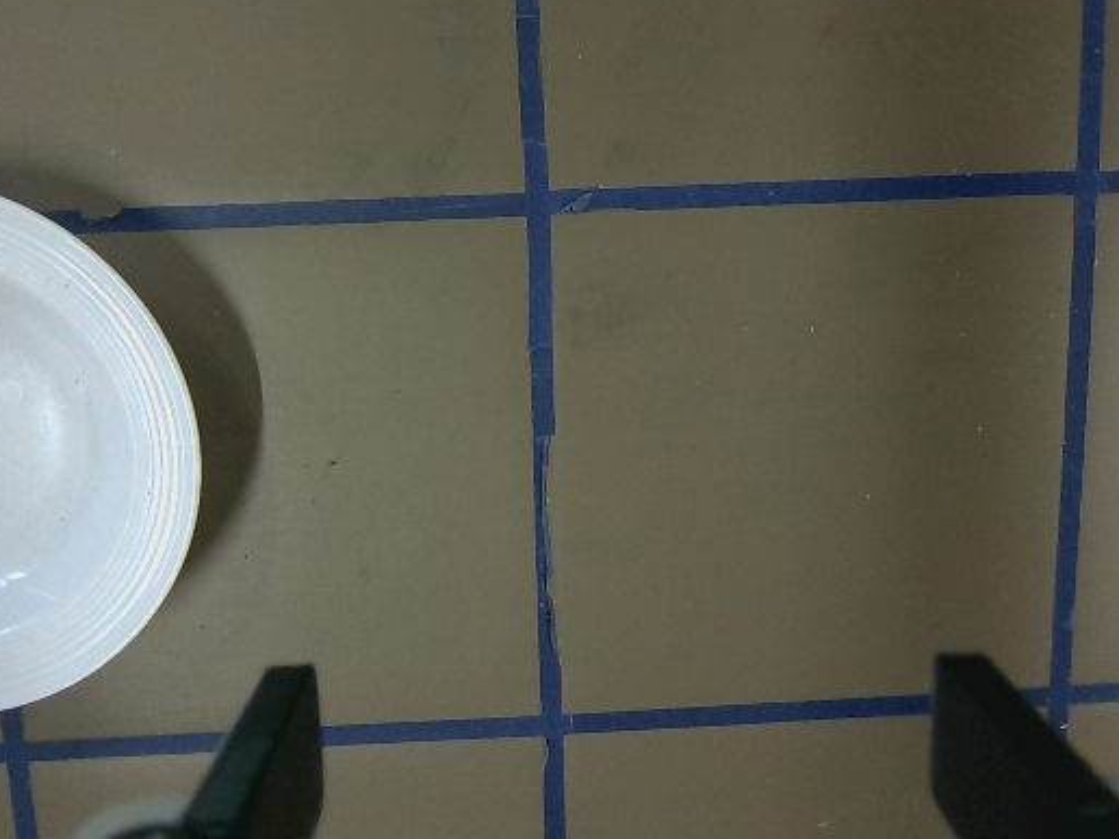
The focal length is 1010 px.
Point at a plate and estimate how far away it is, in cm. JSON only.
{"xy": [22, 432], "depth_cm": 42.9}
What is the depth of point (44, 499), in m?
0.434
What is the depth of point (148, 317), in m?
0.395
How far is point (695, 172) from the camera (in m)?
0.427
